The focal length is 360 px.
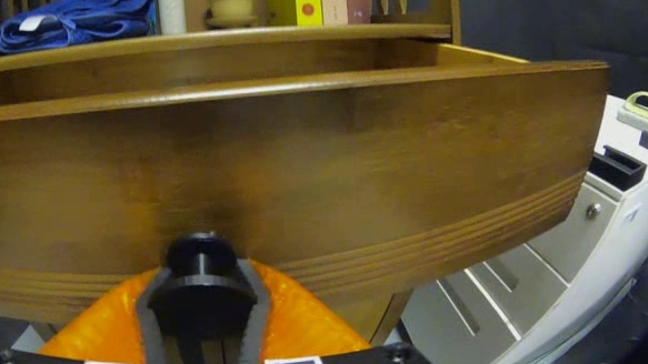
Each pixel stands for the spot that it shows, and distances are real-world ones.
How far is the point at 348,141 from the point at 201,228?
7.4 centimetres

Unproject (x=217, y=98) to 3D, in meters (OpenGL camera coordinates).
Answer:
(-0.037, 0.034, -0.119)

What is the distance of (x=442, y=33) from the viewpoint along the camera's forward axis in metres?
0.359

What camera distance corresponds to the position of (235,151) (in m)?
0.132

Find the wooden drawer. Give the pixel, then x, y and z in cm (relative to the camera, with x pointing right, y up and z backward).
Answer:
[196,172], at (-4.9, 0.4, -13.1)

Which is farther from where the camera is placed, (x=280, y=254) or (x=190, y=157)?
(x=280, y=254)

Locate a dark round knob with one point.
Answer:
[201, 260]

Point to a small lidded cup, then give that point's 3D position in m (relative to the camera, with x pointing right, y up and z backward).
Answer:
(230, 6), at (-0.146, 0.345, -0.529)

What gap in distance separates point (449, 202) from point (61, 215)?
19.2cm

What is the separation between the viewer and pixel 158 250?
5.69 inches

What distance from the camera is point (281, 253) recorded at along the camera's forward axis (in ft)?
0.551

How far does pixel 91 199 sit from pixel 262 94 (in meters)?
0.084

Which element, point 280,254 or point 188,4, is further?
point 188,4

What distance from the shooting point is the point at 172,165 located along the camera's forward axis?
126mm

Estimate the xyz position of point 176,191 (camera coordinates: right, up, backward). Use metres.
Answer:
(-0.057, -0.005, -0.133)

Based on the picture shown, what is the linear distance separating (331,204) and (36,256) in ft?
0.469

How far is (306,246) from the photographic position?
0.560 feet

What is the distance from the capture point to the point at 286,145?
13.8cm

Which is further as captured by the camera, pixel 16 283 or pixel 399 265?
pixel 399 265

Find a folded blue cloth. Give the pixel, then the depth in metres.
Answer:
(79, 19), 0.302 metres

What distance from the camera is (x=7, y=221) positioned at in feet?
0.372
